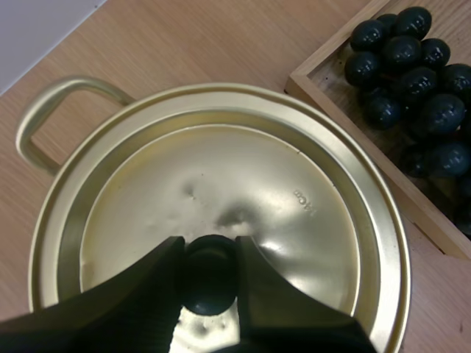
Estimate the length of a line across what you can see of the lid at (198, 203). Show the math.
Real size ≈ 16.2 cm
Opposite edges: (52, 186), (402, 229)
Apparent size = sqrt((402 - 52)^2 + (229 - 186)^2) = 353 px
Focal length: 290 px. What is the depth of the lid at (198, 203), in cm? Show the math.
Distance = focal length * real size / apparent size = 290 * 16.2 / 353 = 13.3 cm
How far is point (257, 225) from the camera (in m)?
0.136
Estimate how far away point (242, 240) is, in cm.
11.9
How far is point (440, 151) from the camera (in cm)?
14.7
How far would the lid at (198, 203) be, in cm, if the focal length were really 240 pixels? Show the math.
Distance = focal length * real size / apparent size = 240 * 16.2 / 353 = 11.0 cm
